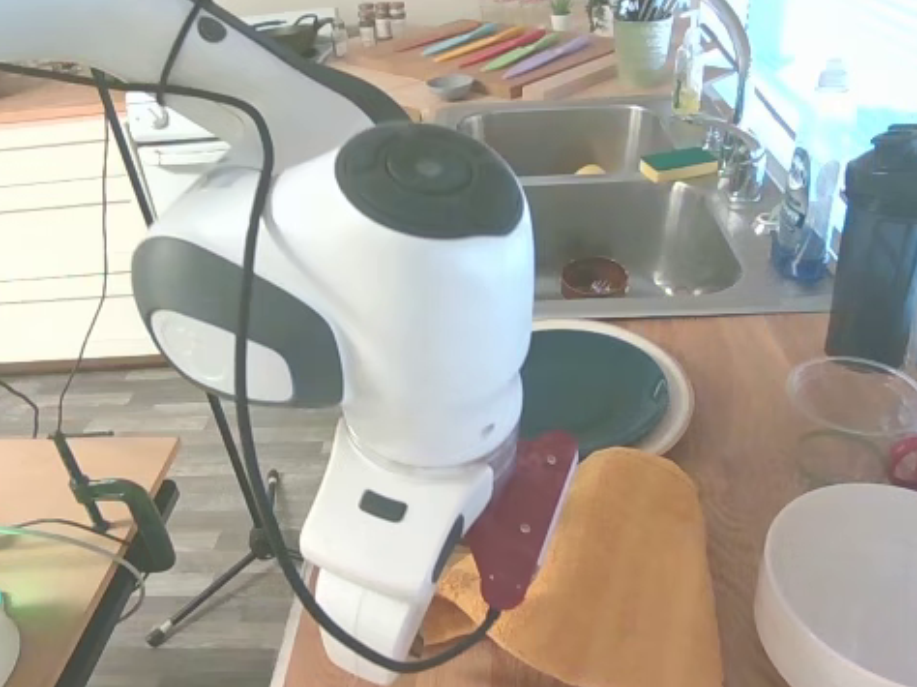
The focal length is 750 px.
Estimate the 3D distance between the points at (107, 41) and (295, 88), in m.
0.097
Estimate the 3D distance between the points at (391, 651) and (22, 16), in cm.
33.8
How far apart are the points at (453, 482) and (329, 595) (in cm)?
7.8
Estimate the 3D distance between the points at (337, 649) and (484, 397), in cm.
15.3
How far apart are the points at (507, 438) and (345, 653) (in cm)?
13.2
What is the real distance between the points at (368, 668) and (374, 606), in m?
0.044
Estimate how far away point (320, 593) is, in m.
0.347
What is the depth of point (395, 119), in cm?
29.0
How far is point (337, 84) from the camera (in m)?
0.376
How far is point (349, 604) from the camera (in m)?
0.342
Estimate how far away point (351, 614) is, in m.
0.342
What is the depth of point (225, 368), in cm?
31.4
